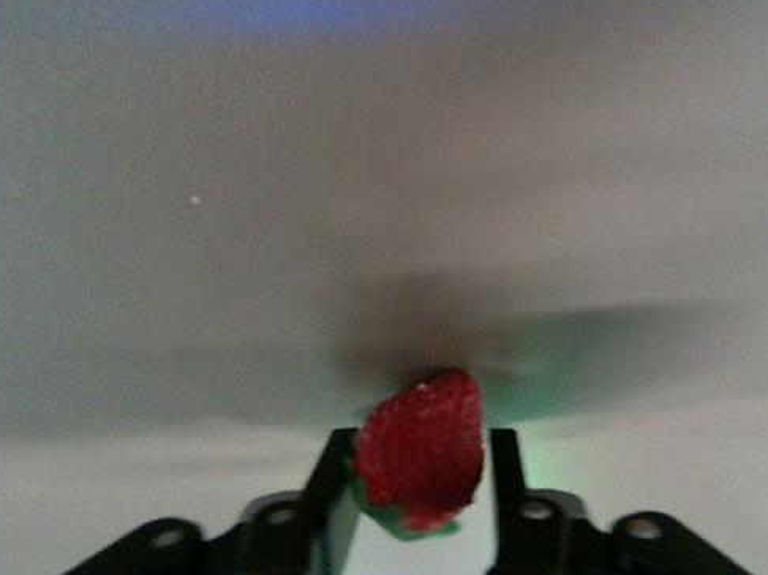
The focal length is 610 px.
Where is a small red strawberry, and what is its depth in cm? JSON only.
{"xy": [421, 444], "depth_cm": 13.0}
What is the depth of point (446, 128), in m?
0.087
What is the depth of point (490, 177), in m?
0.095
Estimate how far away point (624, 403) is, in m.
0.153
